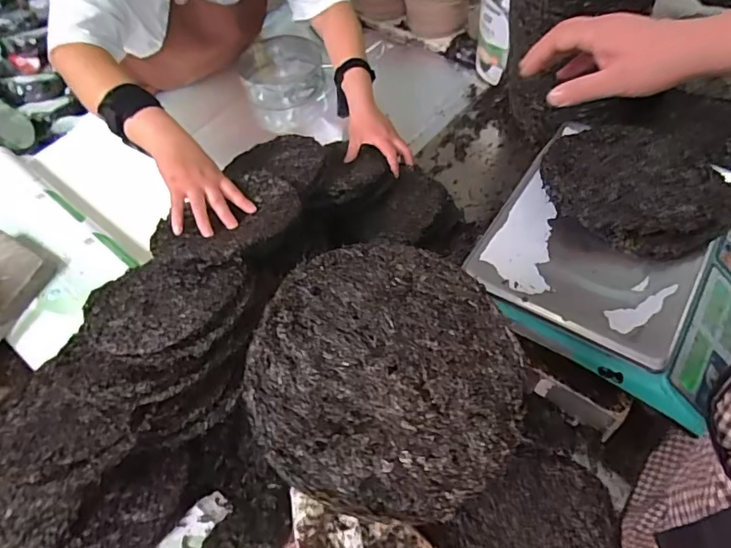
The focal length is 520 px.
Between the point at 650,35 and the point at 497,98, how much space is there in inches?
24.60

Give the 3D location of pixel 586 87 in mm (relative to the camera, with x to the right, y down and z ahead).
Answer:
(195, -164, 450)

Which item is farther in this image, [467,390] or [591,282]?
[591,282]

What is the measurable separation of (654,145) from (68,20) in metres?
0.820

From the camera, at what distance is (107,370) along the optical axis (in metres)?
0.594

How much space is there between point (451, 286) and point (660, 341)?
274 mm

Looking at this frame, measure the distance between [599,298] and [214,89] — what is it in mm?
922

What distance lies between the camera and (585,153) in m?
0.654

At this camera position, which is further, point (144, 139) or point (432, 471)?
point (144, 139)

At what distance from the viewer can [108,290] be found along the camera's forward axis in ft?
2.137

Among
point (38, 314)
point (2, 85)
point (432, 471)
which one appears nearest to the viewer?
point (432, 471)

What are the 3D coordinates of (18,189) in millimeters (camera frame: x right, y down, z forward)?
(-600, -146, 906)

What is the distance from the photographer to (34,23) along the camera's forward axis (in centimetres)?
190.7

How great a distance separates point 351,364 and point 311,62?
0.954m

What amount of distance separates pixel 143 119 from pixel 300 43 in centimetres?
53.8

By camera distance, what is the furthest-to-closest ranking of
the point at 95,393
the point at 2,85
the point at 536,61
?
the point at 2,85
the point at 95,393
the point at 536,61

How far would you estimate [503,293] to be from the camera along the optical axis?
577 millimetres

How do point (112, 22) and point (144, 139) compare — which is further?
point (112, 22)

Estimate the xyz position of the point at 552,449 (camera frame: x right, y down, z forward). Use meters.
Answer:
(0.233, 0.218, 0.636)

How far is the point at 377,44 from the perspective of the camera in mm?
1151

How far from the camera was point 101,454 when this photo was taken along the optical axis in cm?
54.6

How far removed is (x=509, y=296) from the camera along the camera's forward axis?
0.576 metres

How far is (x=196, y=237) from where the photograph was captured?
68.1 cm
